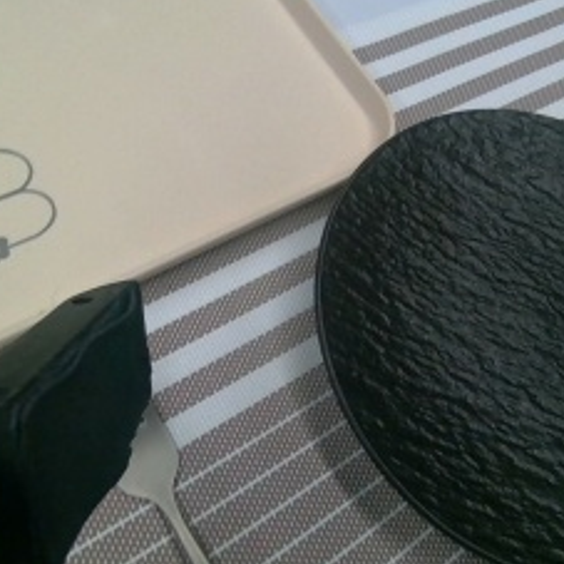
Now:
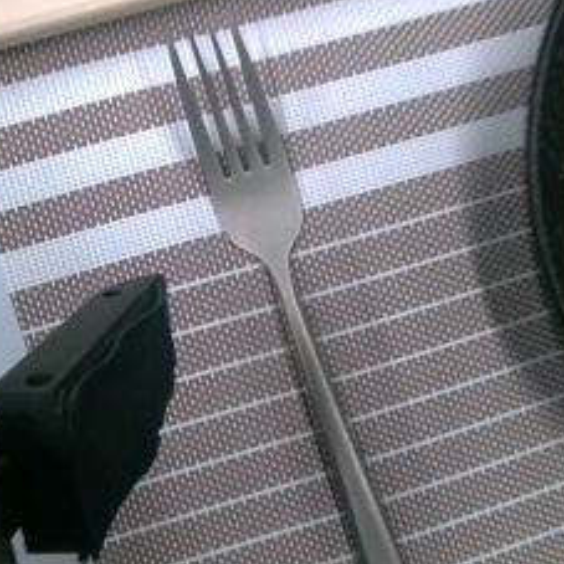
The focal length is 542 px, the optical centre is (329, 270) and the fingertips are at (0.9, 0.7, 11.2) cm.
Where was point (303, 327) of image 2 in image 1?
[196, 547]
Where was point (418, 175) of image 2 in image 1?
[261, 398]
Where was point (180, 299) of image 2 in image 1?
[85, 556]
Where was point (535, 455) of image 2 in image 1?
out of view
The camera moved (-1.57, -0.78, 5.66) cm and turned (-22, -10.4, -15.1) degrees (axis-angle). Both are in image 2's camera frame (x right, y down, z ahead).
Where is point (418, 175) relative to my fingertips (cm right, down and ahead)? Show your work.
Match in image 1: (261, 398)
Lens distortion: small
Without the rotation = (261, 398) rotated by (22, 10.4, 15.1) degrees = (357, 180)
Parallax in x = 357 - 418 = -61 px
Pixels from centre = 357 - 329 = 28 px
Depth = (focal length · move right - pixels from centre · move ahead) / parallax = (542 · (-1.57) - 28 · 5.66) / (-61) = (-850.94 - 158.48) / (-61) = -1009.42 / (-61) = 16.5 cm
Right of the camera = (x - centre x) · depth / focal length = (418 - 329) · 16.5 / 542 = 2.7 cm
Down from the camera = (y - centre y) · depth / focal length = (175 - 270) · 16.5 / 542 = -2.9 cm
From the fingertips = (right, down, depth) - fingertips = (2.7, -2.9, 16.5) - (0.9, 0.7, 11.2) = (1.8, -3.6, 5.3) cm
Between the fingers? no
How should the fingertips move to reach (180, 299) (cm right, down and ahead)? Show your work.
Match in image 1: (85, 556)
Lens distortion: small, but the parallax is too slight for a reliable depth
Depth by eye ≈ 15.6 cm
Right of the camera = (x - centre x) · depth / focal length = (180 - 329) · 15.6 / 542 = -4.3 cm
Down from the camera = (y - centre y) · depth / focal length = (299 - 270) · 15.6 / 542 = 0.8 cm
From the fingertips = (right, down, depth) - fingertips = (-4.3, 0.8, 15.6) - (0.9, 0.7, 11.2) = (-5.2, 0.1, 4.4) cm
Between the fingers? no
